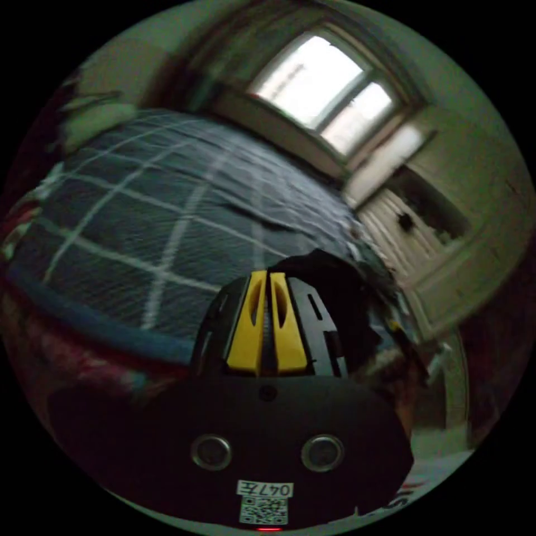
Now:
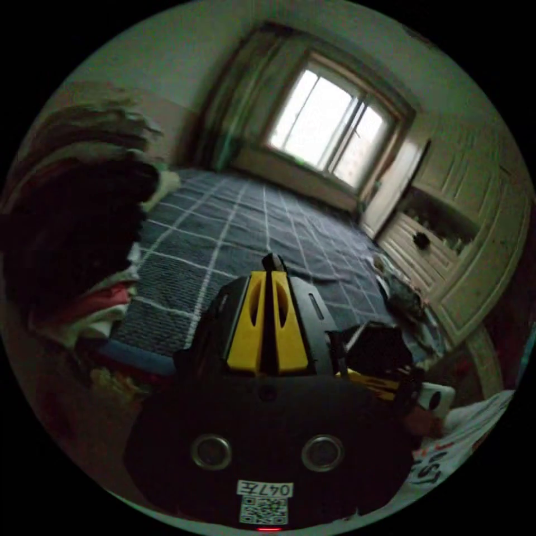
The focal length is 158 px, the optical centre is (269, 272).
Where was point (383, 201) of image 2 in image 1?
[371, 175]
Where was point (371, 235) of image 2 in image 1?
[352, 205]
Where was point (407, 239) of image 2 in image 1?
[390, 217]
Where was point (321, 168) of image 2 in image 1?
[311, 129]
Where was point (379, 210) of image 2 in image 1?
[365, 182]
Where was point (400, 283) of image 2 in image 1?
[374, 256]
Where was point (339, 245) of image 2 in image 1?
[312, 202]
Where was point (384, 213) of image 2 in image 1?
[370, 186]
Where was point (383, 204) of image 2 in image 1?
[371, 177]
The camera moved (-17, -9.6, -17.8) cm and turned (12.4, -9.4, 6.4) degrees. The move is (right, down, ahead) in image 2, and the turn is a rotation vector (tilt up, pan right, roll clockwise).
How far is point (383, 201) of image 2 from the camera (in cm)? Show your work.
Same point in image 1: (371, 175)
Lens distortion: too large to triangulate
Depth by eye ≈ 201.7 cm
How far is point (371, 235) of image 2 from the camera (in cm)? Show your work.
Same point in image 1: (352, 205)
Lens distortion: too large to triangulate
Depth by eye ≈ 215.7 cm
